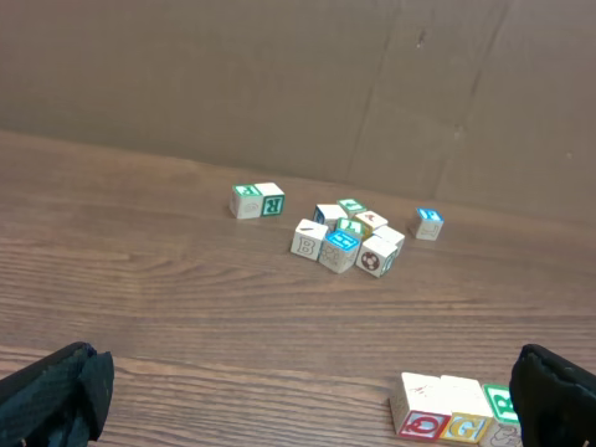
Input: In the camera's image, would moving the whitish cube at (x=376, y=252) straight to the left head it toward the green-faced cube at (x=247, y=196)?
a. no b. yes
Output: b
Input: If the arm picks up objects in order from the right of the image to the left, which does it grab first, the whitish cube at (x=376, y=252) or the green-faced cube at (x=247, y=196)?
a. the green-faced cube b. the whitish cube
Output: b
